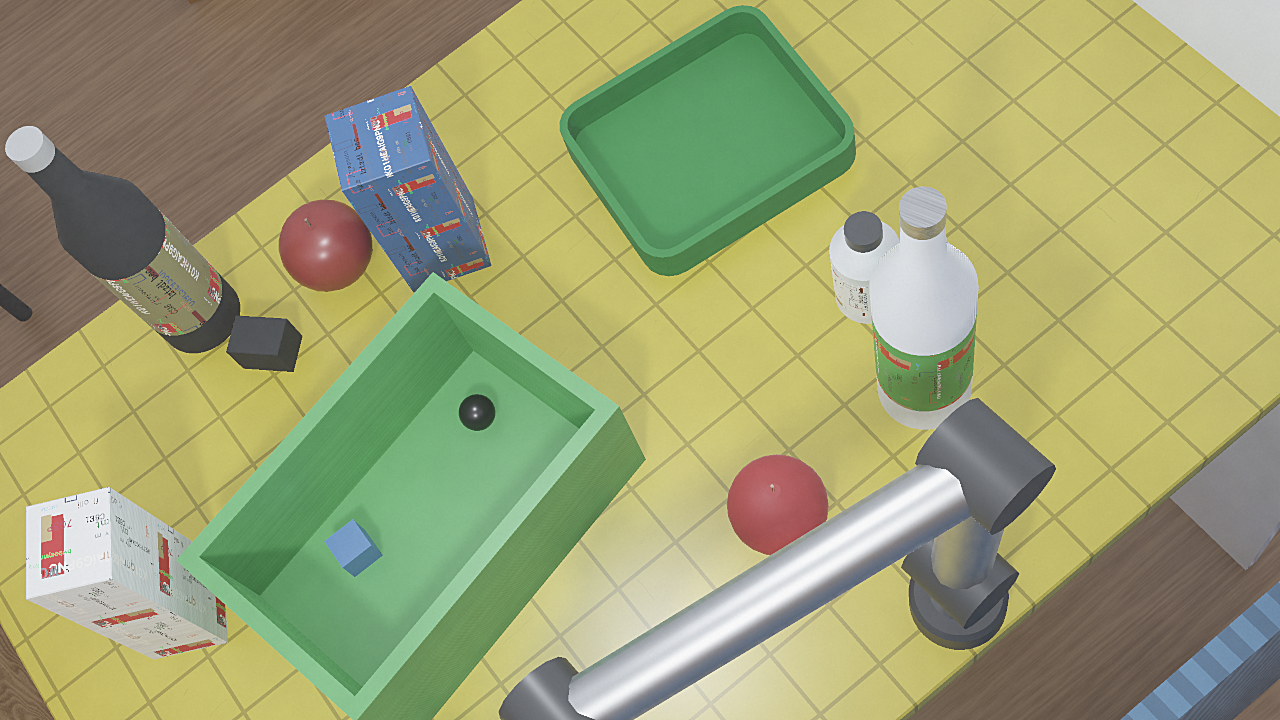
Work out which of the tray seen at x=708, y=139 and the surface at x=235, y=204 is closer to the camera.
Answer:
The tray seen at x=708, y=139.
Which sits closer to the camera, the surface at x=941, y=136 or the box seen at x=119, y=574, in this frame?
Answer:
The box seen at x=119, y=574.
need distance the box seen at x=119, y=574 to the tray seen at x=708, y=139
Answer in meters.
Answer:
Around 0.63 m.
